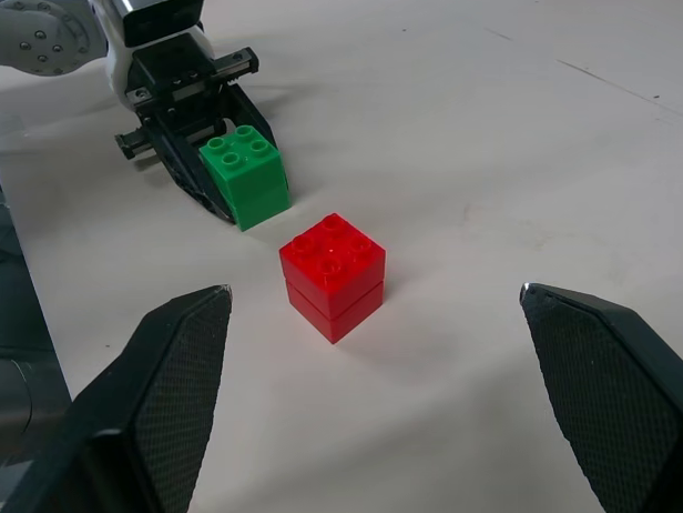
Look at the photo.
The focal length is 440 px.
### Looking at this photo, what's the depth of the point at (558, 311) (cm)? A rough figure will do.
The point at (558, 311) sits about 9 cm away.

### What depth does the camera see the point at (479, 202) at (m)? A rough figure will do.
Its depth is about 0.23 m.

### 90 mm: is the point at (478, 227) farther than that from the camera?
Yes

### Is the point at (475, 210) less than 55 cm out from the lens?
Yes

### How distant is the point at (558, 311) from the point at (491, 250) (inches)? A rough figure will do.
Best guess: 5 in.

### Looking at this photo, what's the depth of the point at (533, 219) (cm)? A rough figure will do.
Its depth is about 23 cm.

